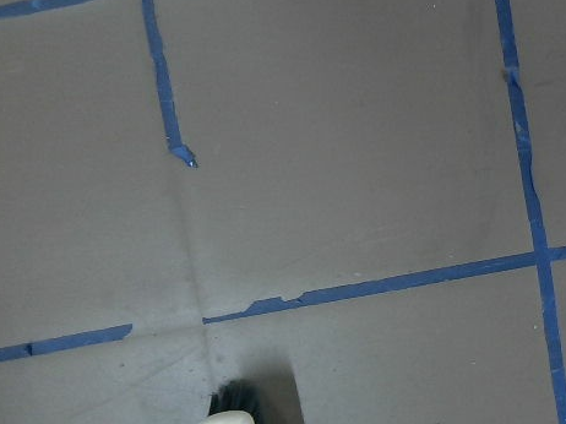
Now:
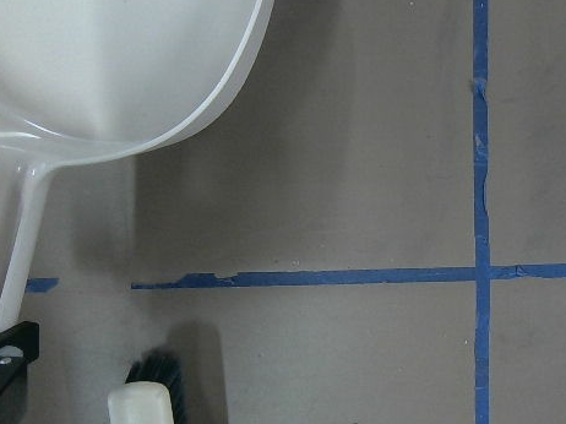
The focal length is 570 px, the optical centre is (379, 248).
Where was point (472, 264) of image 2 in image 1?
[530, 249]
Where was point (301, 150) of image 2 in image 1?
[347, 164]
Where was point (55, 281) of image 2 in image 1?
[129, 327]
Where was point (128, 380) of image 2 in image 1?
[210, 413]
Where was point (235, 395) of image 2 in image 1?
[317, 412]
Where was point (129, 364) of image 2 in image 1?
[209, 398]
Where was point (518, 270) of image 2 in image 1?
out of view
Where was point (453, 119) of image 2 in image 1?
[490, 110]
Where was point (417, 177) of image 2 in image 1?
[463, 172]
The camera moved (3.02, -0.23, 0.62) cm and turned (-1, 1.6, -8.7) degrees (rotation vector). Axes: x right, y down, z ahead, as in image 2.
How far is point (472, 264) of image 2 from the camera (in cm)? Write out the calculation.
Match in image 1: (530, 249)
Lens distortion: small
Corrected for the turn = (530, 249) rotated by (1, -1.6, 8.7) degrees = (512, 261)
Disparity in x = 512 - 472 = 40 px
Pixels from centre = 512 - 379 = 133 px
Depth = (focal length * move right - pixels from centre * move ahead) / disparity = (570 * 3.02 - 133 * 0.62) / 40 = (1721.4 - 82.46) / 40 = 1638.94 / 40 = 41.0 cm
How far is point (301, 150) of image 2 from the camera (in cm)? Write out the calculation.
Match in image 1: (347, 164)
Lens distortion: small
Corrected for the turn = (347, 164) rotated by (1, -1.6, 8.7) degrees = (345, 149)
Disparity in x = 345 - 301 = 44 px
Pixels from centre = 345 - 379 = -34 px
Depth = (focal length * move right - pixels from centre * move ahead) / disparity = (570 * 3.02 - (-34) * 0.62) / 44 = (1721.4 - (-21.08)) / 44 = 1742.48 / 44 = 39.6 cm
